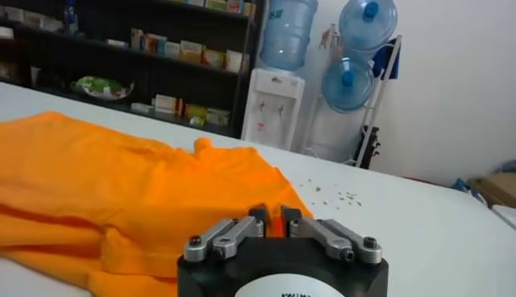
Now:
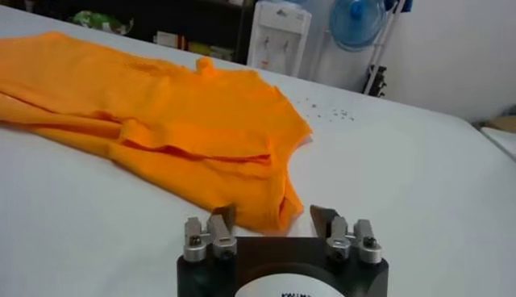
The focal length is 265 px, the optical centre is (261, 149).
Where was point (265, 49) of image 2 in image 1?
[261, 112]
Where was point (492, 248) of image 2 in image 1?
out of view
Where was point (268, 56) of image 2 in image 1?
[264, 118]
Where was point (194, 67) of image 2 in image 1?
[192, 148]
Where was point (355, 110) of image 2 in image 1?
[360, 191]
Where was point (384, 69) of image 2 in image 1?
[377, 129]
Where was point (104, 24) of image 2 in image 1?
[105, 89]
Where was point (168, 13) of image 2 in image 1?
[167, 78]
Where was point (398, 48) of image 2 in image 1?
[388, 110]
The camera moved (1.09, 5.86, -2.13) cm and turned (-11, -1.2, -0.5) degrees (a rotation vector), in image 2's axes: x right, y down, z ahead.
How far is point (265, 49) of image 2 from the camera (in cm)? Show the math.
Match in image 1: (261, 112)
Lens distortion: small
Without the rotation = (261, 112) rotated by (11, 1.2, 0.5) degrees = (267, 58)
Shift in y = 58 - 49 = 9 px, too small to triangulate
Estimated depth: about 145.8 cm
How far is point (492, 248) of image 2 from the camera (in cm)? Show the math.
Match in image 1: out of view, so can't triangulate
Estimated depth: about 24.8 cm
